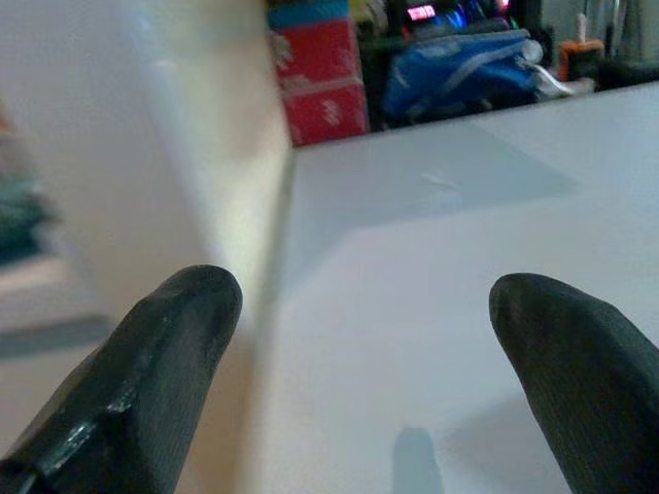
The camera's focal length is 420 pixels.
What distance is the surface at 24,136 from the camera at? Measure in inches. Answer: 8.8 in
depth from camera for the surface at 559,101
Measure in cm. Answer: 85.8 cm
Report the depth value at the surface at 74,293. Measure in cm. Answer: 29.1 cm
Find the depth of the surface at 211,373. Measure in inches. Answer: 3.6 in
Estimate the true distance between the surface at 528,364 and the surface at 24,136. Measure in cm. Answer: 26.2 cm
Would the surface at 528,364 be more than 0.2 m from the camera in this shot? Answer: No
